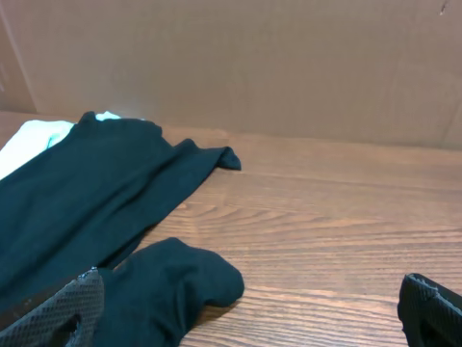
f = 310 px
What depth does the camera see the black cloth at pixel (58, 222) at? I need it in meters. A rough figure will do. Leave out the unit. 0.31
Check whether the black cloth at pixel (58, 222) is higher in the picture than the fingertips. yes
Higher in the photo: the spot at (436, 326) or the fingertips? the fingertips
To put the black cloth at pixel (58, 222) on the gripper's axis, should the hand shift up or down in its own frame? down
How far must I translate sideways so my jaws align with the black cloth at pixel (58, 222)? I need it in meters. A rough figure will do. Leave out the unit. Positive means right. -0.19
